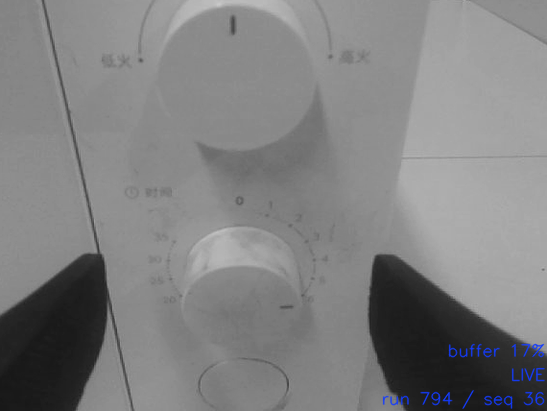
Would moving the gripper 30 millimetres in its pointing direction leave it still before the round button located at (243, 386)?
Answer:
Yes.
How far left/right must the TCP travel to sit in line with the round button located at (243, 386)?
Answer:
2 millimetres right, roughly.
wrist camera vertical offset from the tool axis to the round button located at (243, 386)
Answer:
Target offset 86 millimetres down.
